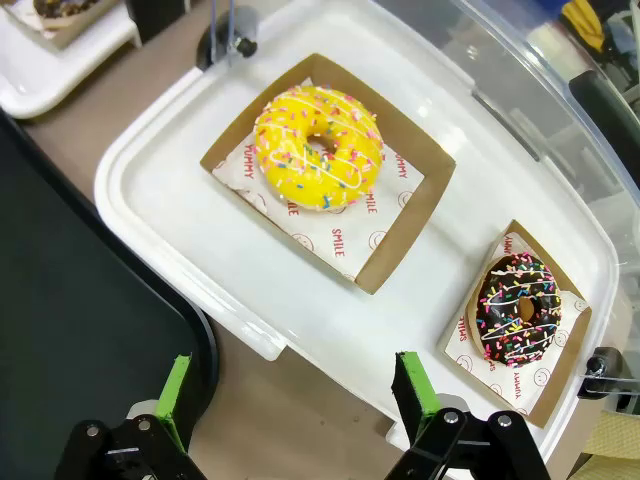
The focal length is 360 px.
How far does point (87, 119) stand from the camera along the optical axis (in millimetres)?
239

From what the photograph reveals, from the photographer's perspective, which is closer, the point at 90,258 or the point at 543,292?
the point at 90,258

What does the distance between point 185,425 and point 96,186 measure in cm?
18.2

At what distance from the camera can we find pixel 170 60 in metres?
0.26

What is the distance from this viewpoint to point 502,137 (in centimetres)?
31.7

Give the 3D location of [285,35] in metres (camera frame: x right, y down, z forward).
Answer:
(-0.031, -0.186, 0.281)

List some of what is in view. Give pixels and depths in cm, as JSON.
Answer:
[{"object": "yellow donut", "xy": [317, 147], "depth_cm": 25.2}, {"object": "dark sprinkled donut", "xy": [518, 310], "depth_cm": 25.0}]

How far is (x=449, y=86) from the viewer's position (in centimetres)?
31.3

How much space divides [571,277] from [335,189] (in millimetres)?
276

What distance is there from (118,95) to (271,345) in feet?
0.76

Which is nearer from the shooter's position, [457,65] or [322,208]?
[322,208]

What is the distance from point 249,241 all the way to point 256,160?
0.187ft

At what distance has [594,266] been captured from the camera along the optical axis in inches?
12.95

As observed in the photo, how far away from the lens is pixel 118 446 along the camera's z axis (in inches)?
3.07

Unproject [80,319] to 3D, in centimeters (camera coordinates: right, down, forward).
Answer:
(-17.1, 5.2, 21.5)

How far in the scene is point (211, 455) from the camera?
0.725 ft

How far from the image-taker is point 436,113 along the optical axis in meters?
0.31

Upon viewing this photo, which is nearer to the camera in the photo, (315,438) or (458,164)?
(315,438)
